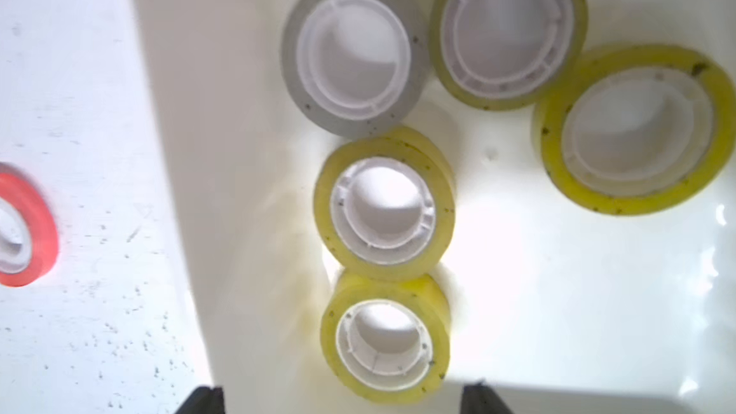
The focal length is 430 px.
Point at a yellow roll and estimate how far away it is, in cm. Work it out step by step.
Location: (389, 359)
Endpoints: (320, 334), (449, 341)
Size in the image = sqrt((449 - 320)**2 + (341 - 334)**2) = 129 px
Physical size ~ 4.7 cm
Distance = focal length * physical size / size in the image = 430 * 4.7 / 129 = 15.7 cm
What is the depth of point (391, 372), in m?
0.16
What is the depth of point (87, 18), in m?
0.17
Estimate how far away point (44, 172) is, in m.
0.20
